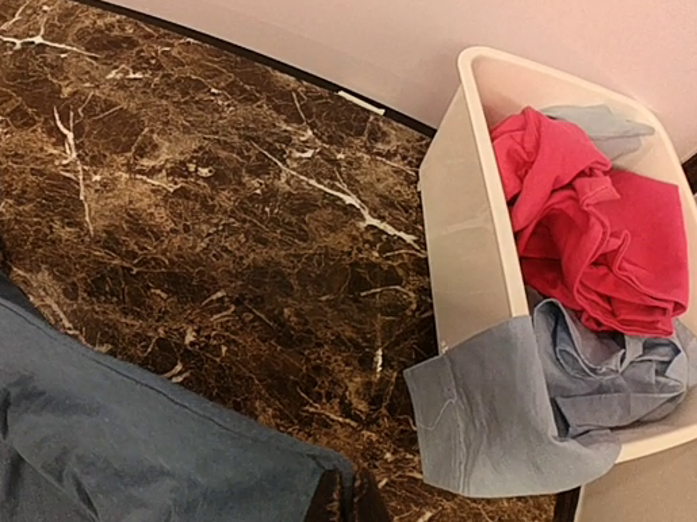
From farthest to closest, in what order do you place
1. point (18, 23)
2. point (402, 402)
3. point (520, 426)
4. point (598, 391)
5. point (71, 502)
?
point (18, 23)
point (402, 402)
point (598, 391)
point (71, 502)
point (520, 426)

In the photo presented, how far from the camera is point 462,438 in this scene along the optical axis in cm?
29.5

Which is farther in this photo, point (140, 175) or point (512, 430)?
point (140, 175)

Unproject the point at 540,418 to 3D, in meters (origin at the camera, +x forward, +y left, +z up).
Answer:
(0.236, -0.108, -0.089)

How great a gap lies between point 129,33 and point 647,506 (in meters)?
0.793

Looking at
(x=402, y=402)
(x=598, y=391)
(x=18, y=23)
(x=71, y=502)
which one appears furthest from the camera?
(x=18, y=23)

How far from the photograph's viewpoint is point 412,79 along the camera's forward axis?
511 mm

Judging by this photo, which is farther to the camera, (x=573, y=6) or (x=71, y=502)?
(x=573, y=6)

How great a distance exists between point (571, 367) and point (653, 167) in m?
0.259

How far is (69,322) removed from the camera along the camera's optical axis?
34.3 centimetres

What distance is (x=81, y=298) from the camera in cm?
35.4

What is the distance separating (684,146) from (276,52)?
1.681ft

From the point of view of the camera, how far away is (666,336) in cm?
34.3

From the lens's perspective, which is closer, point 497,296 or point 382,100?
point 497,296

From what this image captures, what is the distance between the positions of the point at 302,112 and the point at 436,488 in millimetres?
409

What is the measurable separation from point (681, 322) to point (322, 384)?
358 millimetres

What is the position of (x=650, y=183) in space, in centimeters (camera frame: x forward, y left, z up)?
(40.8, -31.4, 7.9)

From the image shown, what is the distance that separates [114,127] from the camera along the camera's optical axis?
0.426 m

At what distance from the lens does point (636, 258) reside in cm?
35.8

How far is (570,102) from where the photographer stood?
0.414 m

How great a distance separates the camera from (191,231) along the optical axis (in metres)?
0.407

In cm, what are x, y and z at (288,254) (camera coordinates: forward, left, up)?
(42.6, 5.5, 0.6)

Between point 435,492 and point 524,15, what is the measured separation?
0.460 meters
